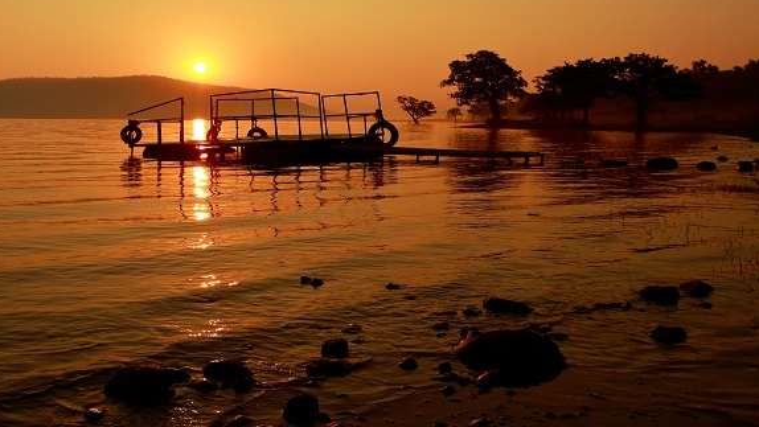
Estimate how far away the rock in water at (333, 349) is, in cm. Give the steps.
Edges: (320, 348), (349, 348)
Actual span ≈ 31.8 cm
Span in pixels = 349 - 320 = 29 px
Focal length ≈ 750 px
Depth = focal length · actual span / span in pixels = 750 · 31.8 / 29 = 822.4 cm
